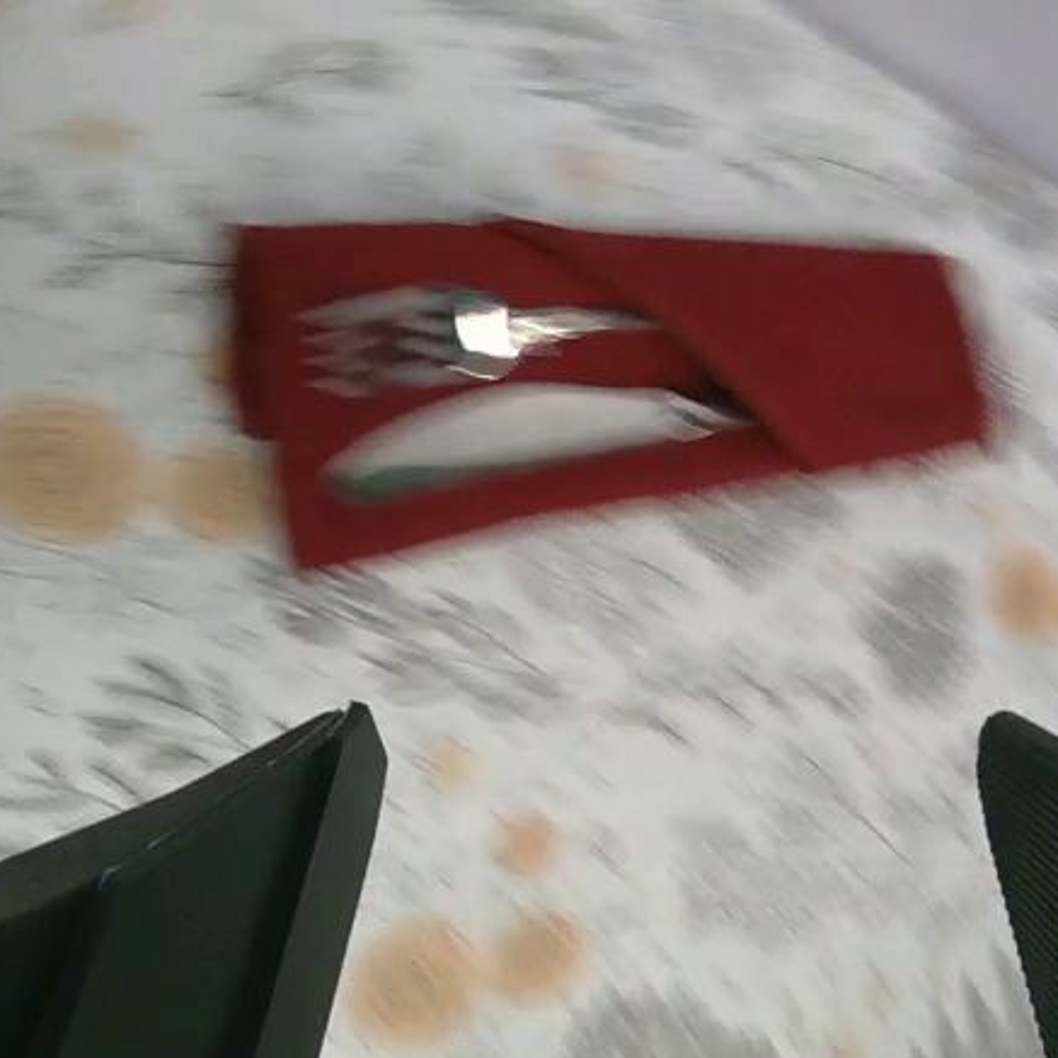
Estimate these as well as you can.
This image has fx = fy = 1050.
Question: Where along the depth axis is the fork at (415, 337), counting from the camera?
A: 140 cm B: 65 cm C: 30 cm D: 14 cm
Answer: C

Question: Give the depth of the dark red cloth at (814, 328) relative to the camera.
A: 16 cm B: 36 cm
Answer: B

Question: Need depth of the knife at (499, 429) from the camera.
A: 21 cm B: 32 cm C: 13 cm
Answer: B

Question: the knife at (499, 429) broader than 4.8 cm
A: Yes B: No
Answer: B

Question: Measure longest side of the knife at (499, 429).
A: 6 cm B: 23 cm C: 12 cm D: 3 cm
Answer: C

